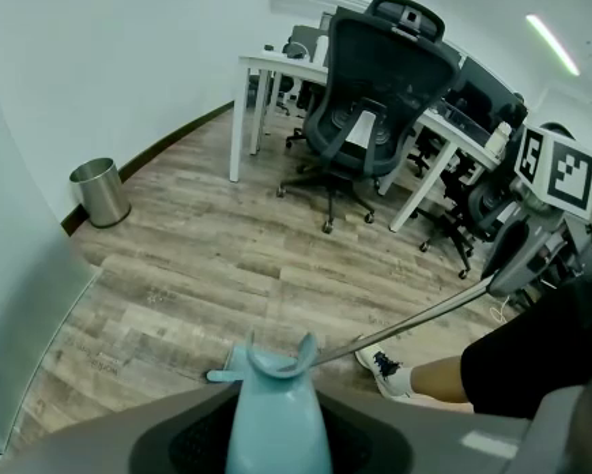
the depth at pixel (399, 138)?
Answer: That's 0.945 meters.
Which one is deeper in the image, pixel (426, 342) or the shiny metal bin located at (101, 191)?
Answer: Pixel (426, 342) is further away.
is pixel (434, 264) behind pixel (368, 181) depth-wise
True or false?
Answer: false
